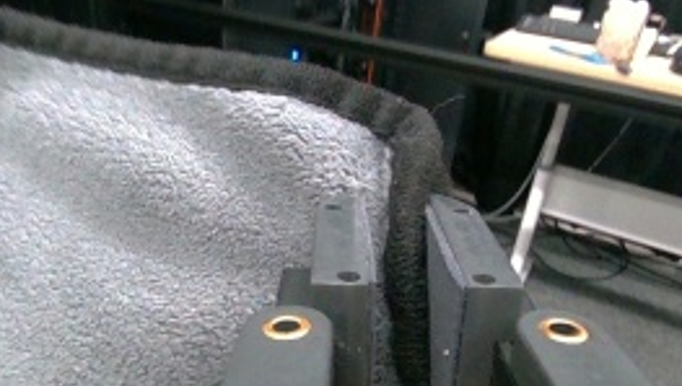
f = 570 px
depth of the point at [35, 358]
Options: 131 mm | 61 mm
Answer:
131 mm
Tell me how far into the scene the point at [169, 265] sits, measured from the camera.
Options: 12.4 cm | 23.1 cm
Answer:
12.4 cm
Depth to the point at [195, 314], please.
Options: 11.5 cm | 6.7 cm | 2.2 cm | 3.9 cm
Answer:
11.5 cm
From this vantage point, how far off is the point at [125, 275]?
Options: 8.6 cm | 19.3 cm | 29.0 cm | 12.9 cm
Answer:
12.9 cm
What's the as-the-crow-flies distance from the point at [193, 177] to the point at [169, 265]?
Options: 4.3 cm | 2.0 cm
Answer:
2.0 cm
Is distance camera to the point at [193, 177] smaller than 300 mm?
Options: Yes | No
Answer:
Yes
